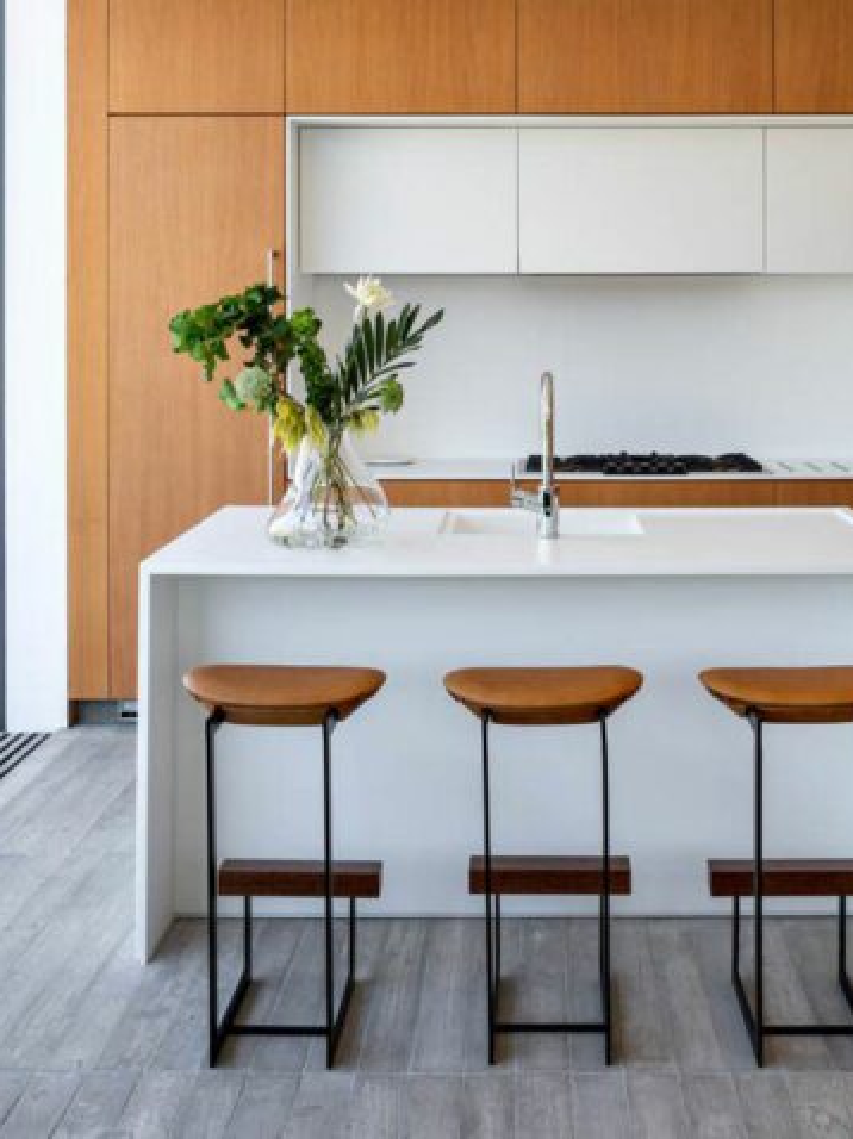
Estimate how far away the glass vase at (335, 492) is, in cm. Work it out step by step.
Edges: (273, 506), (388, 506)
True span ~ 24.7 cm
Span in pixels = 388 - 273 = 115 px
Focal length ~ 1520 px
Depth = focal length * true span / span in pixels = 1520 * 24.7 / 115 = 326.5 cm
